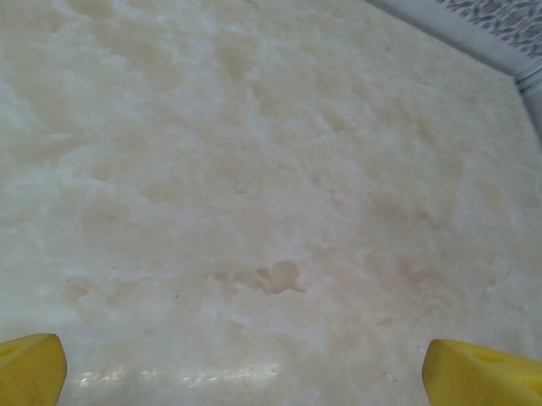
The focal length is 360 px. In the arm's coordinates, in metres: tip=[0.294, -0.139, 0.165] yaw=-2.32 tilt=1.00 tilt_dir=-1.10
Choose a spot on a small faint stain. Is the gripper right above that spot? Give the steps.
Small faint stain: at (280, 274)
Where the gripper would land: (120, 379)
Gap right in the picture ≈ 0.111 m
Gap up in the picture ≈ 0.082 m
Picture right, in the arm's axes = (cos(yaw), sin(yaw)) = (cos(-2.32), sin(-2.32)) = (-0.681, -0.732)
Picture up, in the arm's axes = (-sin(yaw), cos(yaw)) = (0.732, -0.681)
Move = gap right × picture right + gap up × picture up = 0.111 × (-0.681, -0.732) + 0.082 × (0.732, -0.681) = (-0.016, -0.137) m
Target = tip + move = (0.294, -0.139) + (-0.016, -0.137) = (0.278, -0.276) m
Distance to move = √((-0.016)² + (-0.137)²) = 0.138 m
Lined up (within 0.02 m)? 0.138 ≥ 0.02, so no
